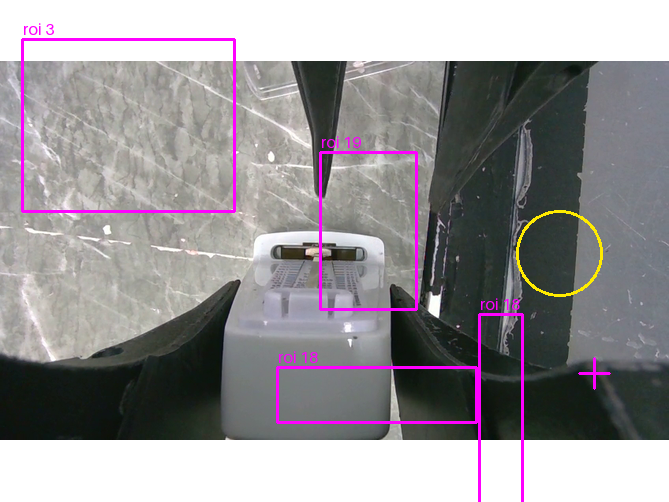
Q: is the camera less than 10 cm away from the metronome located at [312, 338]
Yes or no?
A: yes
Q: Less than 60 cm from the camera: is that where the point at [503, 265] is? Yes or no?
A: yes
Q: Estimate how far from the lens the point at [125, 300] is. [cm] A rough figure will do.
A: ~27 cm
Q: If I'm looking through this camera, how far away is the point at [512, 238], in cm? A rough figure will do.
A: ~28 cm
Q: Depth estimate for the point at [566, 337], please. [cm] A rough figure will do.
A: ~27 cm
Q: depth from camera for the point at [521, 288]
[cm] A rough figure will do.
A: ~27 cm
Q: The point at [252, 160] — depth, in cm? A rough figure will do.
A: ~28 cm
